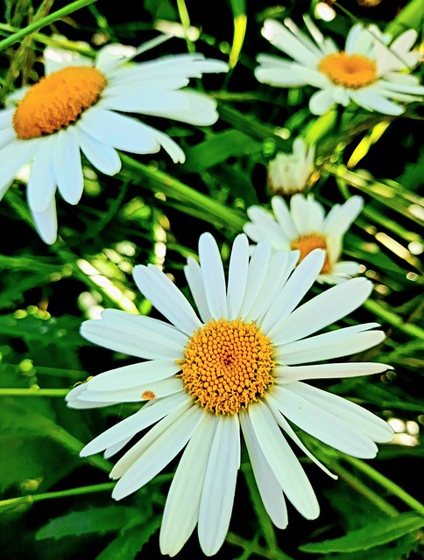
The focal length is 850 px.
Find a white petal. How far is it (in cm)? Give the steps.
Pixel: (187, 489)
Edge pixels: (168, 554), (208, 414)
Size in pixels = √((208 − 168)² + (554 − 414)²) = 146 px
Physical size ≈ 2.4 cm
Depth = focal length × physical size ÷ size in pixels = 850 × 2.4 ÷ 146 = 14.0 cm
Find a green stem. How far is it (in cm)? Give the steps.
Pixel: (186, 194)
Edge pixels: (121, 158), (242, 225)
Size in pixels = √((242 − 121)² + (225 − 158)²) = 138 px
Physical size ≈ 3.0 cm
Depth = focal length × physical size ÷ size in pixels = 850 × 3.0 ÷ 138 = 18.5 cm
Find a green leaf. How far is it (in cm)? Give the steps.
Pixel: (91, 521)
Edge pixels: (37, 531), (145, 512)
Size in pixels = √((145 − 37)² + (531 − 512)²) = 110 px
Physical size ≈ 2.1 cm
Depth = focal length × physical size ÷ size in pixels = 850 × 2.1 ÷ 110 = 16.2 cm
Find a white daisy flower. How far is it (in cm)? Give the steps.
Pixel: (232, 386)
Edge pixels: (119, 499), (324, 255)
Size in pixels = √((324 − 119)² + (499 − 255)²) = 319 px
Physical size ≈ 5.6 cm
Depth = focal length × physical size ÷ size in pixels = 850 × 5.6 ÷ 319 = 14.9 cm
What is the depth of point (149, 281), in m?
0.16
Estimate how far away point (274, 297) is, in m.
0.15
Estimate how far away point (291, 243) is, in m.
0.19
